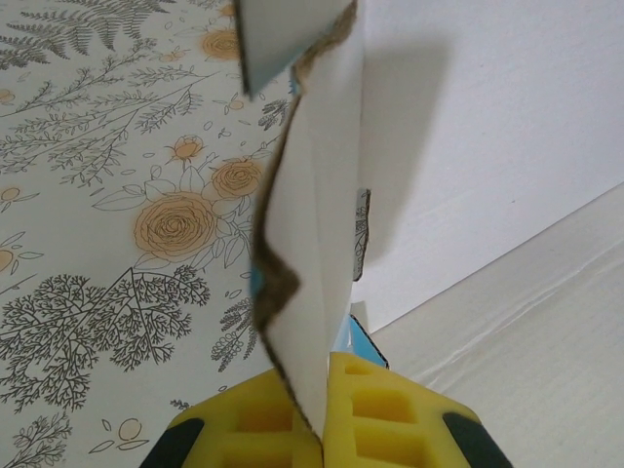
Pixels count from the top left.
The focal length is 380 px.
the surface at [564, 356] camera distance - 15.5 cm
the surface at [210, 47] distance from viewpoint - 28.3 cm
distant one of the surface at [172, 141], the surface at [386, 329] - the surface at [172, 141]
depth reading for the surface at [445, 385] - 14.6 cm
